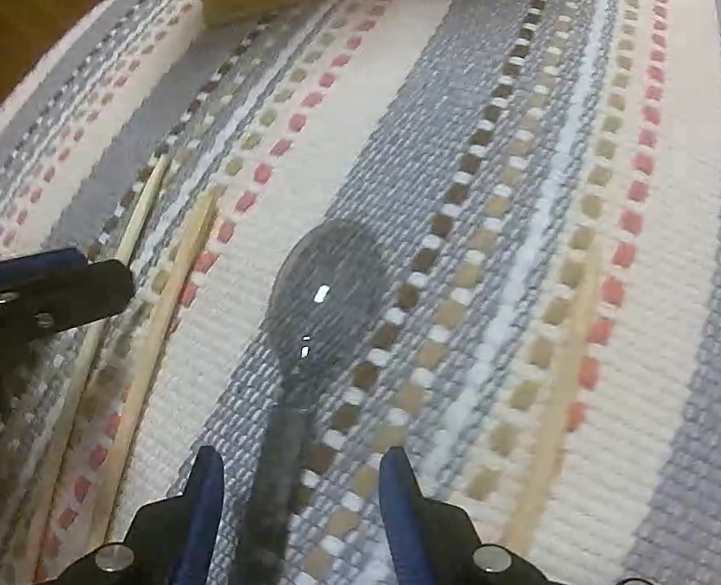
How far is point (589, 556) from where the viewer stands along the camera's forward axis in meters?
0.109

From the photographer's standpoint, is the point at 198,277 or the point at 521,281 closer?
the point at 521,281

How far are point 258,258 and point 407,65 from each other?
10.5cm

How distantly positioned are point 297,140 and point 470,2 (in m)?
0.114

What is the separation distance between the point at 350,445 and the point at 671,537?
0.318ft

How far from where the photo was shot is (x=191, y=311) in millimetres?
169

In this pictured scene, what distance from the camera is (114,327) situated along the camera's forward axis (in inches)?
6.75

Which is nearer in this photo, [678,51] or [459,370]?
[459,370]

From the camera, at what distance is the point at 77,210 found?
0.694ft

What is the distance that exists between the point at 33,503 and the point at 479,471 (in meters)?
0.159

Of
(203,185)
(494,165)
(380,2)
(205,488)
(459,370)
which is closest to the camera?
(205,488)

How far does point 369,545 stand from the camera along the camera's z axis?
0.124 meters

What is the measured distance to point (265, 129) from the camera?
0.658 ft

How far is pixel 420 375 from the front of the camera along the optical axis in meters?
0.142

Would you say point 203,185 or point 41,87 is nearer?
point 203,185

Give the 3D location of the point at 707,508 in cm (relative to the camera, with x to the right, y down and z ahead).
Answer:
(9.9, 5.6, 10.6)

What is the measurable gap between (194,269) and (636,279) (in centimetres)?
15.0

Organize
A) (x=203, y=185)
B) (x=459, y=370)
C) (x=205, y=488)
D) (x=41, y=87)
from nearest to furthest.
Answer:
1. (x=205, y=488)
2. (x=459, y=370)
3. (x=203, y=185)
4. (x=41, y=87)

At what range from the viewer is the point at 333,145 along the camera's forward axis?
0.187 m

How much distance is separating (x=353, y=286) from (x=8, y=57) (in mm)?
478

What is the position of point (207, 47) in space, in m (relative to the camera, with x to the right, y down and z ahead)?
(-0.079, -0.137, 0.244)

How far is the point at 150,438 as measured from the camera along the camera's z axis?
15.1 cm

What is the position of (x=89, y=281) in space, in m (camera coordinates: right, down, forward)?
(-0.083, -0.005, 0.139)
